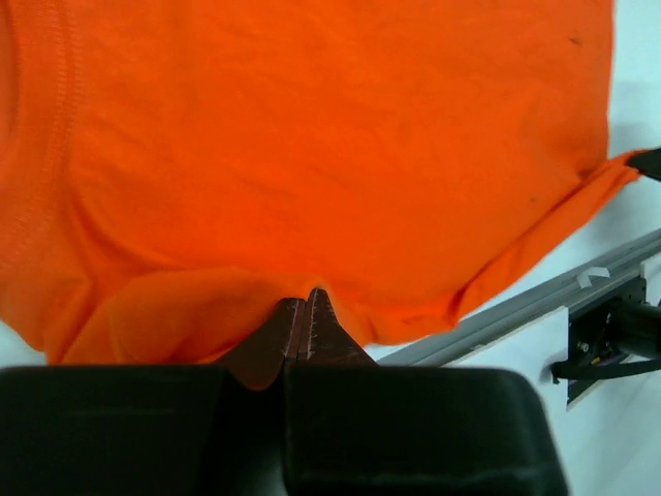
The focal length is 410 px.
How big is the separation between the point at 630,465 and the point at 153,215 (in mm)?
770

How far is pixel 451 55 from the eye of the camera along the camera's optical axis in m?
0.300

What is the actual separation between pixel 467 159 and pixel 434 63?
7.8 centimetres

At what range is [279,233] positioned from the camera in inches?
9.87

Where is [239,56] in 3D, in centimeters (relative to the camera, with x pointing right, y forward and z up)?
(-4.6, 22.4, 10.8)

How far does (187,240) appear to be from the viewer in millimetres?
219

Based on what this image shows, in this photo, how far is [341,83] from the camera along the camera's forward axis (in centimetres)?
25.7

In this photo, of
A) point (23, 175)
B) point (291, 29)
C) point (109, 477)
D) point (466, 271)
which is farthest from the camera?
point (466, 271)

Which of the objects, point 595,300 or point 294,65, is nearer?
point 294,65

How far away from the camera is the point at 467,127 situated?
31.9 centimetres

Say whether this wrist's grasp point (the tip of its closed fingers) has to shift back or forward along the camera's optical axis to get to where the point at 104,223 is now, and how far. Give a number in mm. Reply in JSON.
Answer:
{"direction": "forward", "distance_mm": 43}

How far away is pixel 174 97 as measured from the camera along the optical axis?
8.14 inches

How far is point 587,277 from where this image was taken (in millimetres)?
477

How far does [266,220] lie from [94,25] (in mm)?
126

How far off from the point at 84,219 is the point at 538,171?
1.201 ft

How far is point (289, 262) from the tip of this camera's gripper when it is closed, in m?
0.108

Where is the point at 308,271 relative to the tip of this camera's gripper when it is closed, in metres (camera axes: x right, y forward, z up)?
(-0.004, 0.114, 0.004)

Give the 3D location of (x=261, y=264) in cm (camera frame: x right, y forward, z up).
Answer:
(-3.7, 24.5, -0.7)

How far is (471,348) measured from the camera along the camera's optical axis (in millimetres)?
374

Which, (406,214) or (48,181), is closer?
(48,181)

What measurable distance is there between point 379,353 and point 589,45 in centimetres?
36.3

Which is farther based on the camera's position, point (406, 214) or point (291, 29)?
point (406, 214)

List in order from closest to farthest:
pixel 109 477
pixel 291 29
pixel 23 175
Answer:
pixel 109 477 < pixel 23 175 < pixel 291 29

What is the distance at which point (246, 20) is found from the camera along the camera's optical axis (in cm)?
22.2

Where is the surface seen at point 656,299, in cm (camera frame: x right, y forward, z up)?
(49.1, 59.0, -6.9)

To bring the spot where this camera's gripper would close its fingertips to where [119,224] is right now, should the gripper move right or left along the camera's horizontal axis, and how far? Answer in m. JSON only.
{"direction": "left", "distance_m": 0.094}

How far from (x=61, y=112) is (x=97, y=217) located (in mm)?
48
